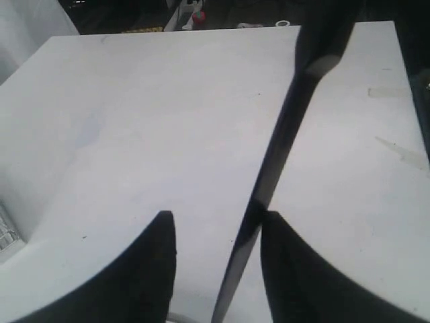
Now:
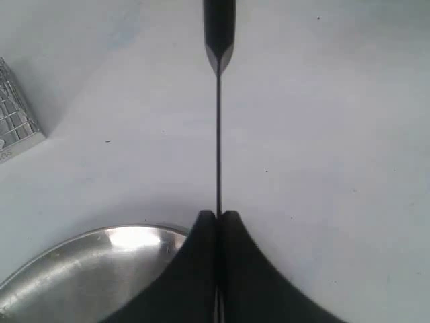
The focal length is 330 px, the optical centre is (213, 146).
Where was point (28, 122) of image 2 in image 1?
[9, 232]
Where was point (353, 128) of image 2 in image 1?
[300, 189]
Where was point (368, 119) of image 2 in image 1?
[311, 178]
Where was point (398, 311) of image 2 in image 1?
out of view
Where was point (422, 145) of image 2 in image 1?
[359, 195]
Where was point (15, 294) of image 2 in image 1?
out of view
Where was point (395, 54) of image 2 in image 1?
[326, 117]
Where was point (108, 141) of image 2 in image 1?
[84, 237]
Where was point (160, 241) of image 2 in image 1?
out of view
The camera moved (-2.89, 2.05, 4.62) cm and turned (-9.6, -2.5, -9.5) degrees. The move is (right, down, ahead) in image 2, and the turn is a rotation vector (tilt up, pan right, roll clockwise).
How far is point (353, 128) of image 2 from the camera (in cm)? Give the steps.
In image 1: (300, 189)
Lens distortion: small
Corrected for the turn = (300, 189) rotated by (9.6, 2.5, 9.5) degrees = (311, 149)
Disparity in x = 311 − 353 = -42 px
Pixels from centre = 311 − 213 = 98 px
Depth = (focal length × move right − pixels from centre × move ahead) / disparity = (330 × (-2.89) − 98 × 4.62) / (-42) = (-953.7 − 452.76) / (-42) = -1406.46 / (-42) = 33.5 cm
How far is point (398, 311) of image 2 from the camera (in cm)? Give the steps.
In image 1: out of view, so can't triangulate
Depth by eye ≈ 23.7 cm
